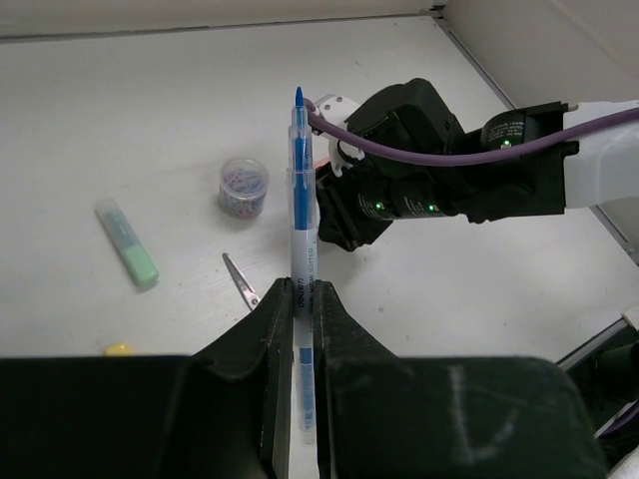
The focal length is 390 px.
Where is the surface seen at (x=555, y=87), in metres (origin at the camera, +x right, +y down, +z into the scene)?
(0.451, -0.305, 0.747)

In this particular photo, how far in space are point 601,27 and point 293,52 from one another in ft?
1.728

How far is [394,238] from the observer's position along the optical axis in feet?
1.775

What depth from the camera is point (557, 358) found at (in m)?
0.516

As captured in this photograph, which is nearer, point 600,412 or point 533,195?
point 533,195

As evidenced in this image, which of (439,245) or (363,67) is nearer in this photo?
(439,245)

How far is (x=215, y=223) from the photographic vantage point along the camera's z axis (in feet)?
1.583

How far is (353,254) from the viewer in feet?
1.677

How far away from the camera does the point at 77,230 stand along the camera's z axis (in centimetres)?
43.5

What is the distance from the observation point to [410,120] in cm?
29.3

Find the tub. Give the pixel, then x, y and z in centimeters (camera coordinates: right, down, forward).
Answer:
(244,186), at (-9.3, -7.0, 46.6)

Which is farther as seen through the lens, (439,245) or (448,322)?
(439,245)

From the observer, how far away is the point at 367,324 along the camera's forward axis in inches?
18.51

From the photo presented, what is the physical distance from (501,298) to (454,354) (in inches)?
4.68

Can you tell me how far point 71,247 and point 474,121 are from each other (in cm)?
66.3

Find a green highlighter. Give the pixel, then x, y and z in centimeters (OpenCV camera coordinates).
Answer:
[128,242], at (-21.4, -0.2, 42.9)

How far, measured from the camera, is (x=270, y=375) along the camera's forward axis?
0.069m

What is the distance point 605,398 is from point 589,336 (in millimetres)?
85

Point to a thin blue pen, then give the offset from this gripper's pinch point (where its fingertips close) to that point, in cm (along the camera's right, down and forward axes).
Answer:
(301, 200), offset (-0.1, -3.1, -2.0)

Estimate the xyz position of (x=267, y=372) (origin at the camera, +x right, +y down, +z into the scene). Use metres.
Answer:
(-0.010, 0.022, 0.068)
